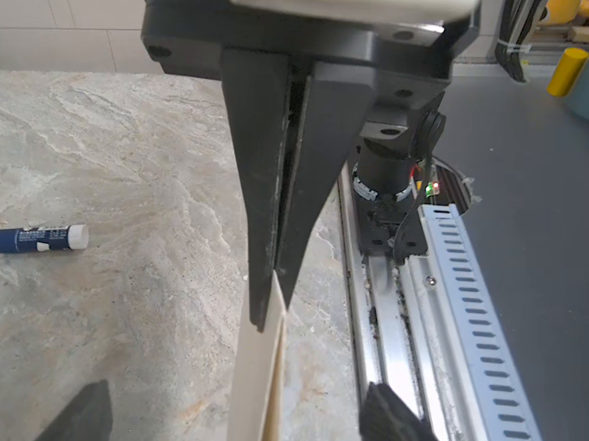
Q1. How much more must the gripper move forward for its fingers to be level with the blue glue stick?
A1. 12.3 inches.

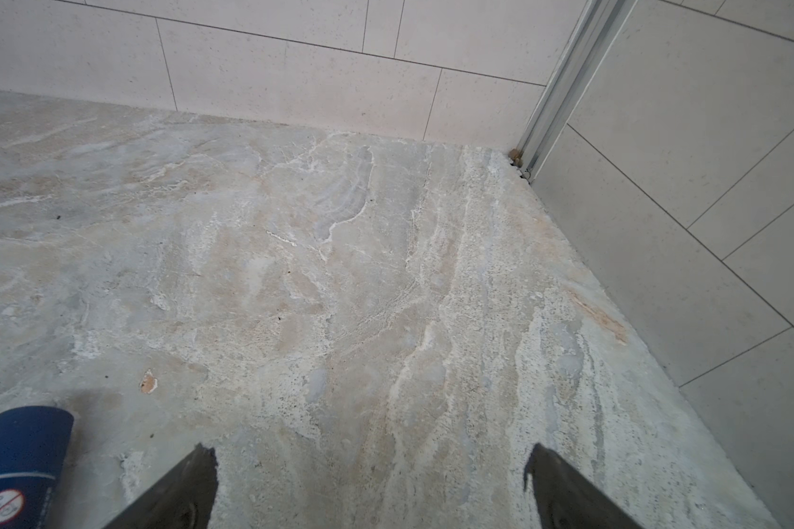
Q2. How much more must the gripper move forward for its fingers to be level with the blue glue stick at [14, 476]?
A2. 0.6 inches.

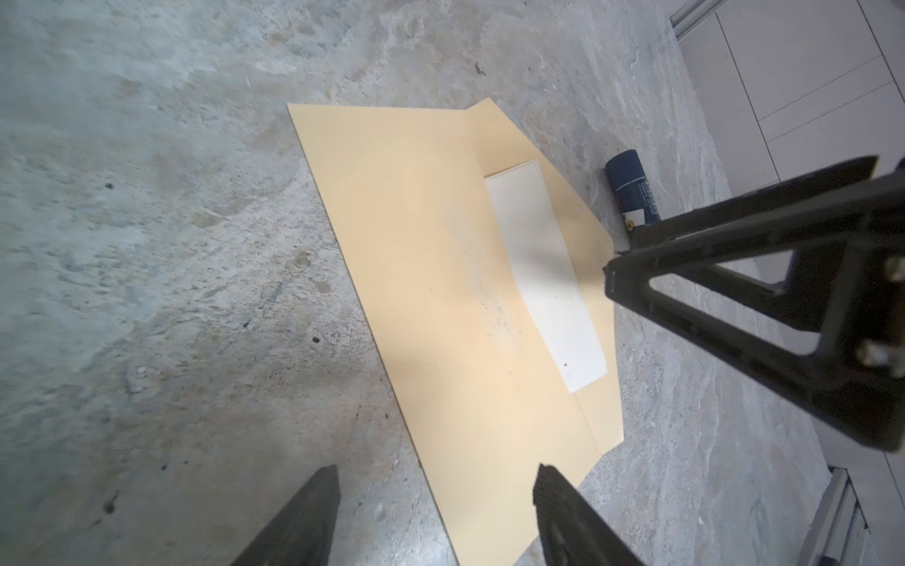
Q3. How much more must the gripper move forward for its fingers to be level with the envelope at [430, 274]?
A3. 3.4 inches.

